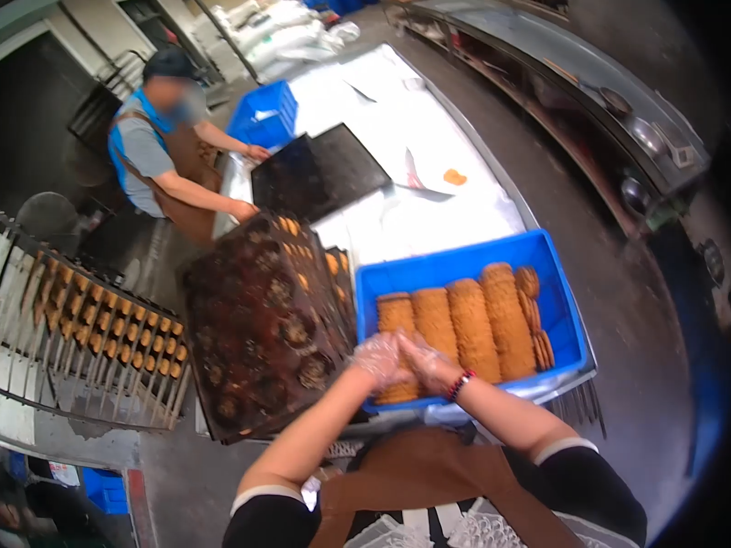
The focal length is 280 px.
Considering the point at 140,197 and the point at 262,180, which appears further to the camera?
the point at 262,180

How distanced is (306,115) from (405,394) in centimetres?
156.6

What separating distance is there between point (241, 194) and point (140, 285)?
1.630 m

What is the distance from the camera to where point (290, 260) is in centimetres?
75.6

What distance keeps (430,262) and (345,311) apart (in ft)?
0.992

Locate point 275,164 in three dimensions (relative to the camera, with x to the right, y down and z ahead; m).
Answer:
(-0.450, -0.565, 1.316)

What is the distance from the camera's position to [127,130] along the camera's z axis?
62.7 centimetres

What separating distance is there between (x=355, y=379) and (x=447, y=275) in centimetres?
41.1

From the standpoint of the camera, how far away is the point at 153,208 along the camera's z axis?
1013 millimetres

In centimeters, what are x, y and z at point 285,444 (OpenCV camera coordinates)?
(-11.3, 26.6, 36.3)

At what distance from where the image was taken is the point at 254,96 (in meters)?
1.515

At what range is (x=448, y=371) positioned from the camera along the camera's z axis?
19.26 inches

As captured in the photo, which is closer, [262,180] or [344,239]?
[344,239]

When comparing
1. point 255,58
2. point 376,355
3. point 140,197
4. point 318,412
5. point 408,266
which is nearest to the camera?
point 318,412

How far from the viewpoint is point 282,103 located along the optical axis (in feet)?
4.426

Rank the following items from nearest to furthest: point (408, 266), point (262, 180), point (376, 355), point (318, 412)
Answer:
point (318, 412), point (376, 355), point (408, 266), point (262, 180)

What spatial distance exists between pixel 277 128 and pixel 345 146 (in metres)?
0.451

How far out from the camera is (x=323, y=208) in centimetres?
108.2

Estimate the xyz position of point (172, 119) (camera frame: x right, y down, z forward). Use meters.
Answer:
(-0.800, -0.664, 0.851)

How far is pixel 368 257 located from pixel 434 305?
11.26 inches

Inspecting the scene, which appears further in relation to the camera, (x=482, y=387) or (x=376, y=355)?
(x=376, y=355)

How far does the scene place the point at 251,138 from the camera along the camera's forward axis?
129.5 centimetres

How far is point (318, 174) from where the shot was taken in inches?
46.28
